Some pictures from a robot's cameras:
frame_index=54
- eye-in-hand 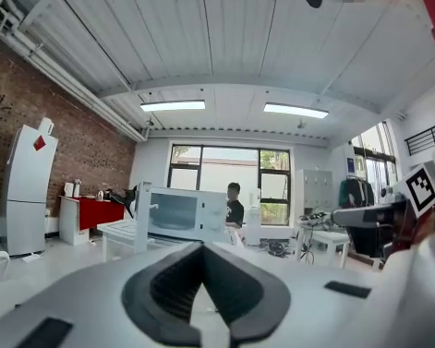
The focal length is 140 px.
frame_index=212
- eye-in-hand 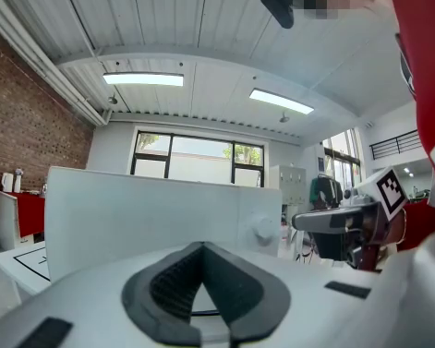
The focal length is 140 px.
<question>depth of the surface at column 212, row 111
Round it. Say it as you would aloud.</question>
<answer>ten feet</answer>
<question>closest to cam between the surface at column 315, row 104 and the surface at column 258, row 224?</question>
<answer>the surface at column 258, row 224</answer>
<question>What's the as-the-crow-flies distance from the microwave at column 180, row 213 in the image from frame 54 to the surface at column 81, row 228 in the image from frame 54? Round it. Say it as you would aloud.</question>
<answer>seven feet</answer>
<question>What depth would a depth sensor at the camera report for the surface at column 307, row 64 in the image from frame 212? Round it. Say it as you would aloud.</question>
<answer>five feet</answer>
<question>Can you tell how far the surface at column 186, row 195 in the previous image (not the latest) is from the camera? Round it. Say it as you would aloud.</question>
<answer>two feet</answer>
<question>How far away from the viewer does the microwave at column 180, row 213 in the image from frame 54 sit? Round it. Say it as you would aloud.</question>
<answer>two feet</answer>
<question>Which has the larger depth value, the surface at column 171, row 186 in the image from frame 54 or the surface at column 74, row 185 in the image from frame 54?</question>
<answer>the surface at column 171, row 186 in the image from frame 54</answer>
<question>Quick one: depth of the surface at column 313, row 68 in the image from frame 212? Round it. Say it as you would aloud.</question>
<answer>five feet</answer>
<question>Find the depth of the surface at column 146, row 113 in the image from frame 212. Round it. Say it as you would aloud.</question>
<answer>ten feet</answer>
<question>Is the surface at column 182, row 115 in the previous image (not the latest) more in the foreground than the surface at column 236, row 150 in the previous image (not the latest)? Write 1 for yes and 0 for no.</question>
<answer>1</answer>
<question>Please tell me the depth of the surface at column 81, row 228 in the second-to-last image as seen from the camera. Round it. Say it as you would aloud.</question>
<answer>five feet</answer>
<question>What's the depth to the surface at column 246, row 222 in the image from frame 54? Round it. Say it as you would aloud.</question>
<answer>ten feet</answer>
